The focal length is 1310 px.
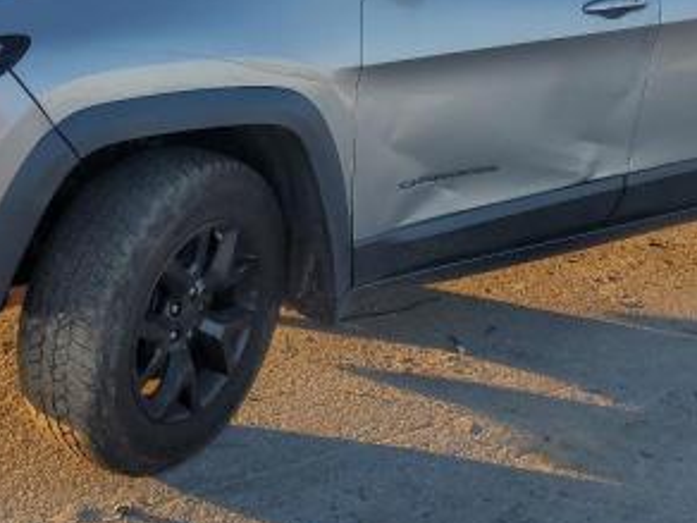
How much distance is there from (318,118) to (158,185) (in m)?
0.48

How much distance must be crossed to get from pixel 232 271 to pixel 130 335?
15.5 inches

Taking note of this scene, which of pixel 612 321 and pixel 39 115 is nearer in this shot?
pixel 39 115

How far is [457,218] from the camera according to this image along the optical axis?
3831 mm

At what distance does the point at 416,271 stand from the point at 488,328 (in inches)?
34.0

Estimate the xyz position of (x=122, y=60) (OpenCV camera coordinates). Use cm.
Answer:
(-52, -46, 296)

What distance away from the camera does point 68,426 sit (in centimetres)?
318

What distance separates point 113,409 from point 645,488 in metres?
1.49

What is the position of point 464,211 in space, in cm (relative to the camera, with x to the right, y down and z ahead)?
(34, -15, 384)

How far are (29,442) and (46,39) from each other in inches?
46.2

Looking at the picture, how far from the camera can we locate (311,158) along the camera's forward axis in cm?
338

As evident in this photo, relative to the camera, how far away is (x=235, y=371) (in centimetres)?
351

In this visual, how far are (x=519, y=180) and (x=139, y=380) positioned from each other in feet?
4.46

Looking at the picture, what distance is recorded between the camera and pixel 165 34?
304cm

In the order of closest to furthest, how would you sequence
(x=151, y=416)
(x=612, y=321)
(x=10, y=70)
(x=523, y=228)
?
1. (x=10, y=70)
2. (x=151, y=416)
3. (x=523, y=228)
4. (x=612, y=321)

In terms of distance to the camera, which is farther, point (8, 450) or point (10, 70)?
point (8, 450)

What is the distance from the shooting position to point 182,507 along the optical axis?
3307 millimetres

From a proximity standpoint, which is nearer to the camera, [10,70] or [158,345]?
[10,70]

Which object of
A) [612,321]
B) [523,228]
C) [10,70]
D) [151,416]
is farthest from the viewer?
[612,321]

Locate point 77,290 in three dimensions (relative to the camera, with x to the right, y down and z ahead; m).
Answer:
(-0.64, 0.07, 3.06)

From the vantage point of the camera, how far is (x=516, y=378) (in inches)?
167

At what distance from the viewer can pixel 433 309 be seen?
4.70m

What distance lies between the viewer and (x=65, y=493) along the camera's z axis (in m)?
3.29
